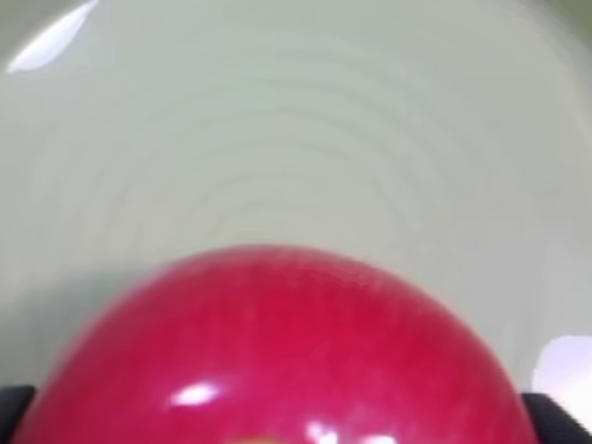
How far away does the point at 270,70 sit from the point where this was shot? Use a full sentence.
The point at 270,70 is at a depth of 0.169 m.
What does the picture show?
A close-up of what looks like a red apple against a pale dish, with dark gripper tips at the bottom corners.
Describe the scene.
A shiny, round red object that looks like an apple fills the lower part of the view. Behind it is a smooth, pale surface with faint concentric rings, like a plate or bowl. Dark gripper tips show at the bottom corners.
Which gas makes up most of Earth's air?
Nitrogen.
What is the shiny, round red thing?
It looks like an apple.
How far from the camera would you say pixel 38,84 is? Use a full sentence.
Seen from the camera, pixel 38,84 lies at a depth of 0.165 m.
